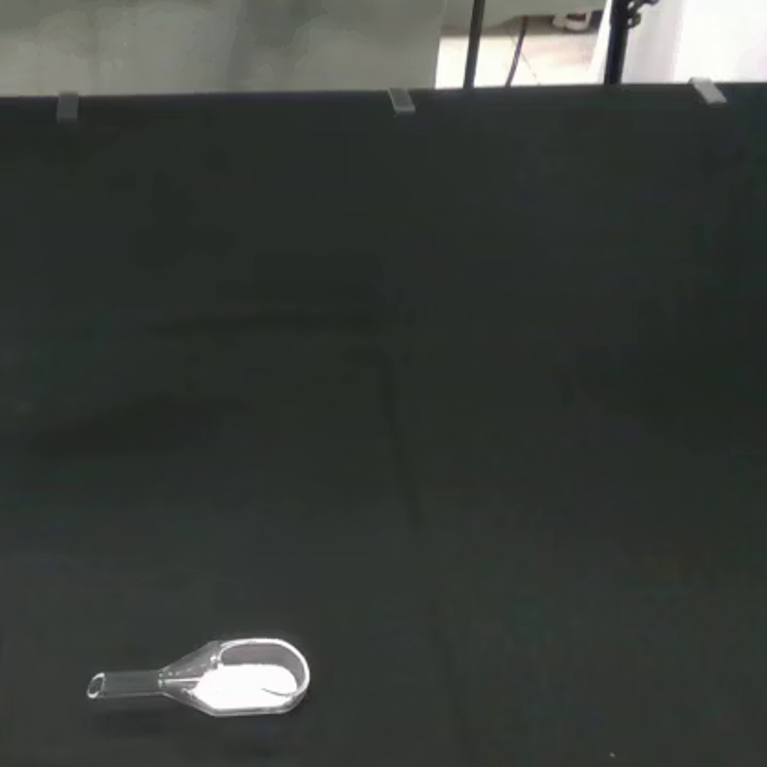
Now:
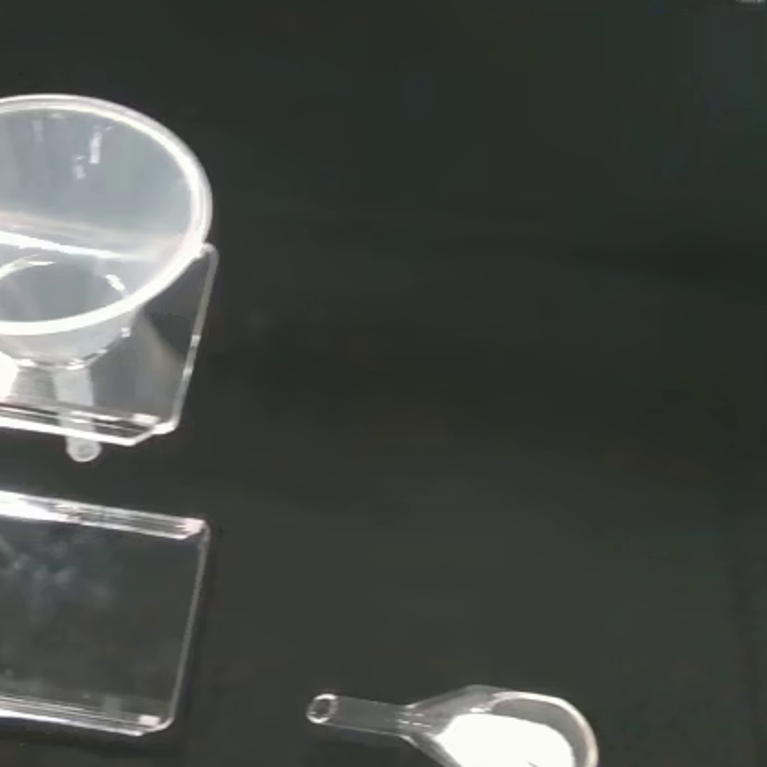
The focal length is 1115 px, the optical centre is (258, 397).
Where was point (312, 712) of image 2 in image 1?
[89, 691]
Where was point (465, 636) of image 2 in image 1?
[208, 614]
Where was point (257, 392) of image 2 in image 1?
[26, 465]
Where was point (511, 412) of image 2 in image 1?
[233, 445]
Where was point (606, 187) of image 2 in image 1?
[294, 268]
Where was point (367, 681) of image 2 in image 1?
[133, 662]
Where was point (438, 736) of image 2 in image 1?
[192, 689]
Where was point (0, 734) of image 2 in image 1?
out of view
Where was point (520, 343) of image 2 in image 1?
[236, 393]
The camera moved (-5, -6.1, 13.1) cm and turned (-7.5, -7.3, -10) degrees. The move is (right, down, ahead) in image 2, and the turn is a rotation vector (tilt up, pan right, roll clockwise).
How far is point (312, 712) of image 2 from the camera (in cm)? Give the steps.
In image 1: (89, 691)
Lens distortion: small
Without the rotation = (89, 691) rotated by (7.5, 7.3, 10) degrees = (200, 517)
Shift in y = 517 - 712 = -195 px
Pixels from centre = 517 - 397 = 120 px
Depth = (focal length * move down - pixels from centre * move ahead) / shift = (1115 * (-6.1) - 120 * 13.1) / (-195) = (-6801.5 - 1572) / (-195) = -8373.5 / (-195) = 42.9 cm
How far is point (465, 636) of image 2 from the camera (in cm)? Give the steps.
In image 1: (208, 614)
Lens distortion: small
Without the rotation = (208, 614) rotated by (7.5, 7.3, 10) degrees = (326, 467)
Shift in y = 467 - 636 = -169 px
Pixels from centre = 467 - 397 = 70 px
Depth = (focal length * move down - pixels from centre * move ahead) / shift = (1115 * (-6.1) - 70 * 13.1) / (-169) = (-6801.5 - 917) / (-169) = -7718.5 / (-169) = 45.7 cm
